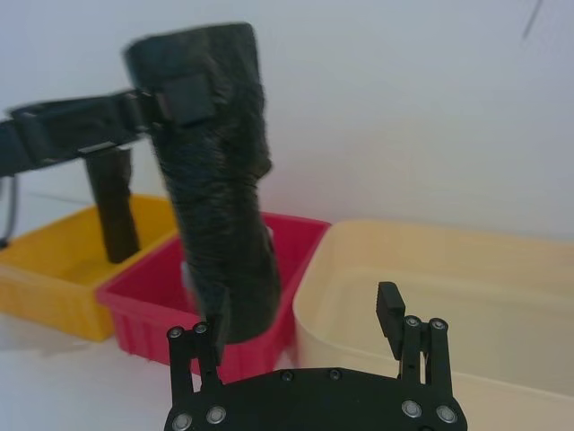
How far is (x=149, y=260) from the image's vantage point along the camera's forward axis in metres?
0.383

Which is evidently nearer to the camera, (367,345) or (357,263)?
(367,345)

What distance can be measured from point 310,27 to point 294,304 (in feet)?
1.064

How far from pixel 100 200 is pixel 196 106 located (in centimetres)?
36.4

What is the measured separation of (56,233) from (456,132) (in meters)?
0.526

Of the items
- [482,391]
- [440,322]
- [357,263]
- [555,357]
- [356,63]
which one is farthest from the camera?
[357,263]

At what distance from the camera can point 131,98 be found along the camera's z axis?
0.462 feet

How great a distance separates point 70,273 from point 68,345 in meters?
0.152

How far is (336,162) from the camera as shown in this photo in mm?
485

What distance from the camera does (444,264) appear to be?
0.440 m

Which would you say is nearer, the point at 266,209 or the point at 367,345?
the point at 367,345

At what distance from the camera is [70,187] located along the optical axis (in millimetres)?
703

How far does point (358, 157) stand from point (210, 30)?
355 mm

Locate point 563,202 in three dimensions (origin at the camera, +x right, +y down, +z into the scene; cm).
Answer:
(31.8, -1.5, 39.9)

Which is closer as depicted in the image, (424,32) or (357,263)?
(424,32)

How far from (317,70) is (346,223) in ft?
0.637

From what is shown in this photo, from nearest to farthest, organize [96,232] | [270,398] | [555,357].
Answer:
[270,398] < [555,357] < [96,232]

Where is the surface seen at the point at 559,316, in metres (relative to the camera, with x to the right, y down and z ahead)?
(0.298, 0.110, 0.381)

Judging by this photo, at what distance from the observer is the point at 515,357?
1.105 feet

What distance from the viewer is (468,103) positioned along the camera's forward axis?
391 mm

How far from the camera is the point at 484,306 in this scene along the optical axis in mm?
403

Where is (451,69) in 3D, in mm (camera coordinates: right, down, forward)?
(181, -159, 382)

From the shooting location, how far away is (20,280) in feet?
1.130
